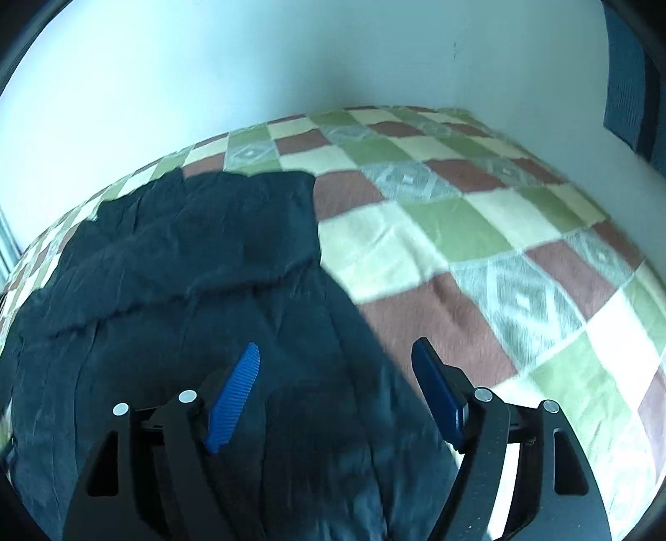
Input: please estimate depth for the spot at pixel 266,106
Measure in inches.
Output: 21.5 inches
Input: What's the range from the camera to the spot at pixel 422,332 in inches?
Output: 6.4 inches
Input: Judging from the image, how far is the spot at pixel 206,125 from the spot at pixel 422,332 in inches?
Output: 26.6 inches
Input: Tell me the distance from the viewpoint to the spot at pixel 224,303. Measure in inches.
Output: 7.1 inches
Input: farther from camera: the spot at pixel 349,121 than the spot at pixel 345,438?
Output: yes
